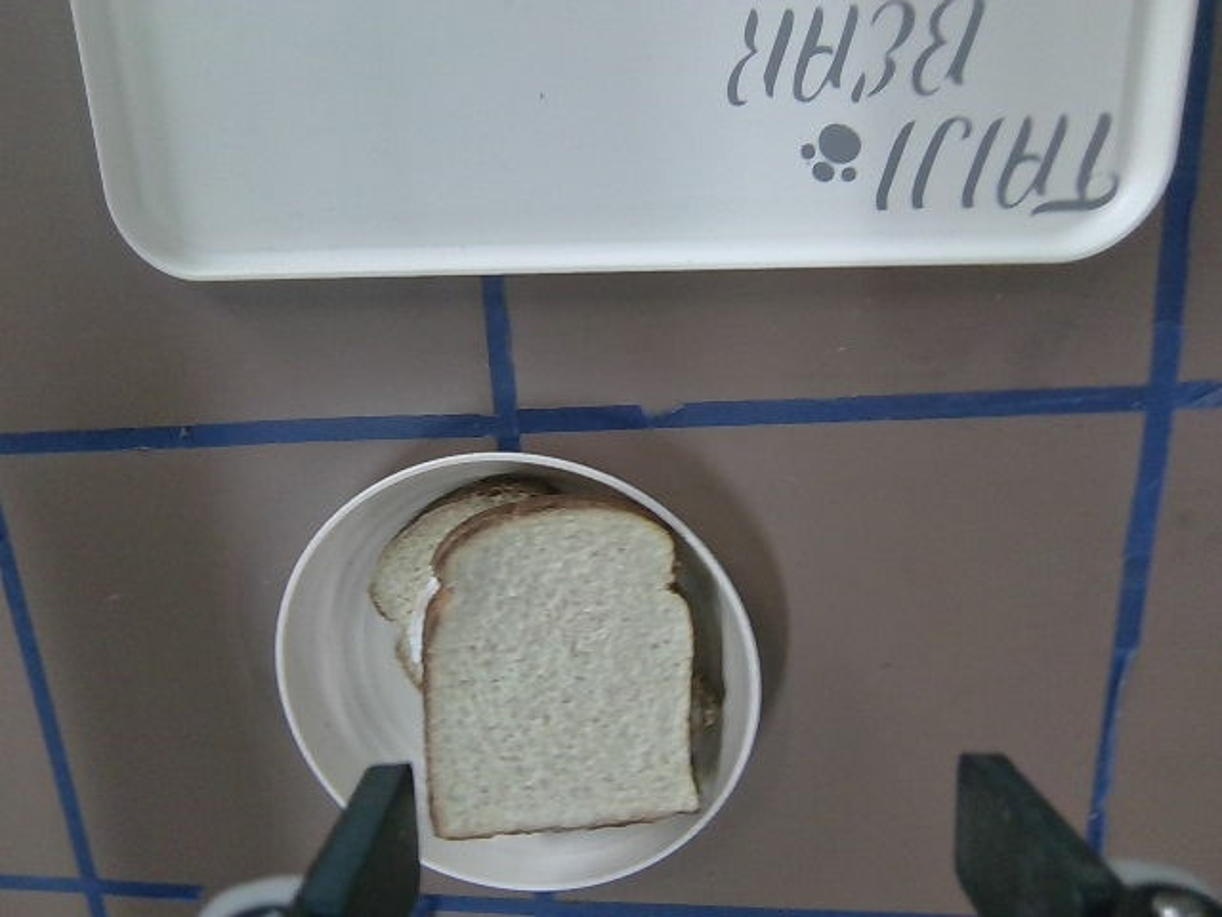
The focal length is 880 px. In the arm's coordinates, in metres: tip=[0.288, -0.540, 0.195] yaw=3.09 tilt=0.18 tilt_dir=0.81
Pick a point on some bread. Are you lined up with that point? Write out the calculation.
Bread: pixel (558, 621)
Going straight down, the gripper lands at: (705, 491)
Error right in the image ≈ -0.054 m
Error up in the image ≈ -0.042 m
Image right, in the arm's axes = (cos(yaw), sin(yaw)) = (cos(3.09), sin(3.09)) = (-0.999, 0.052)
Image up, in the arm's axes = (-sin(yaw), cos(yaw)) = (-0.052, -0.999)
Move = error right × image right + error up × image up = -0.054 × (-0.999, 0.052) + (-0.042) × (-0.052, -0.999) = (0.056, 0.039) m
Goal = tip + move = (0.288, -0.540) + (0.056, 0.039) = (0.344, -0.501) m
Length of the move = √(0.056² + 0.039²) = 0.068 m
Lined up (within 0.02 m)? 0.068 ≥ 0.02, so no
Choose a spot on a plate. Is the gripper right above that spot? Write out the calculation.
Plate: pixel (354, 711)
Going straight down, the gripper lands at: (705, 491)
Error right in the image ≈ -0.154 m
Error up in the image ≈ -0.103 m
Image right, in the arm's axes = (cos(yaw), sin(yaw)) = (cos(3.09), sin(3.09)) = (-0.999, 0.052)
Image up, in the arm's axes = (-sin(yaw), cos(yaw)) = (-0.052, -0.999)
Move = error right × image right + error up × image up = -0.154 × (-0.999, 0.052) + (-0.103) × (-0.052, -0.999) = (0.159, 0.095) m
Goal = tip + move = (0.288, -0.540) + (0.159, 0.095) = (0.447, -0.445) m
Length of the move = √(0.159² + 0.095²) = 0.185 m
Lined up (within 0.02 m)? 0.185 ≥ 0.02, so no
